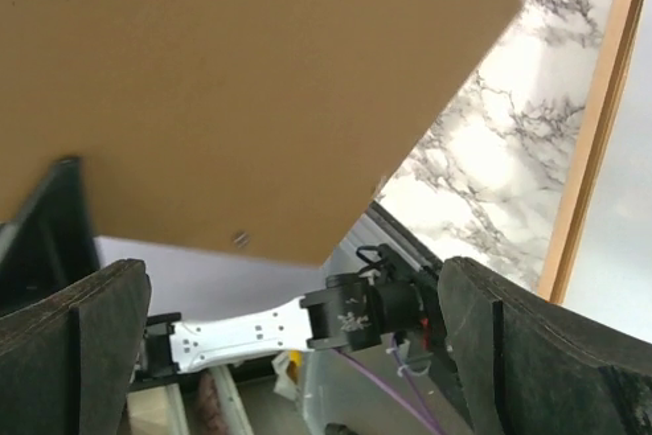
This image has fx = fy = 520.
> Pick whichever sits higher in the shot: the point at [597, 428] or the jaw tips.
The jaw tips.
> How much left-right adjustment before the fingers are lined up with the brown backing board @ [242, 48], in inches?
1.2 in left.
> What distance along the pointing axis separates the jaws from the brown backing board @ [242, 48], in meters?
0.160 m.
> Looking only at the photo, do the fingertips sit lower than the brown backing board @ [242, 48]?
Yes.
